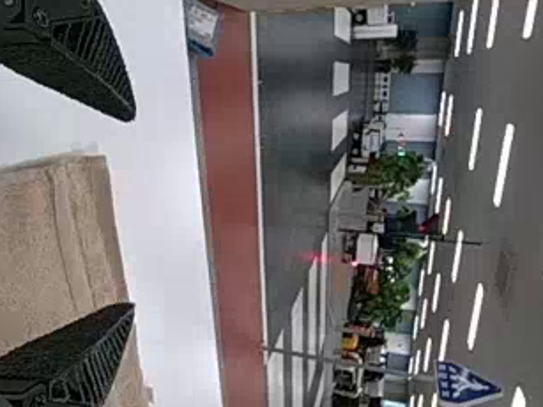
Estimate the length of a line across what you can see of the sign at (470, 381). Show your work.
Actual span: about 42.3 cm
Edges: (437, 385), (490, 380)
Apparent span = sqrt((490 - 437)^2 + (385 - 380)^2) = 53 px
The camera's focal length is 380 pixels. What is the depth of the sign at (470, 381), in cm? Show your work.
Depth = focal length * actual span / apparent span = 380 * 42.3 / 53 = 303.3 cm
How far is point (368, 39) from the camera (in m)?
10.351
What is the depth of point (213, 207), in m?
2.378
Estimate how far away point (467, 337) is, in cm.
696.8
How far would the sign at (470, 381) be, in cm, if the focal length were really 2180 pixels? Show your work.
Depth = focal length * actual span / apparent span = 2180 * 42.3 / 53 = 1739.9 cm
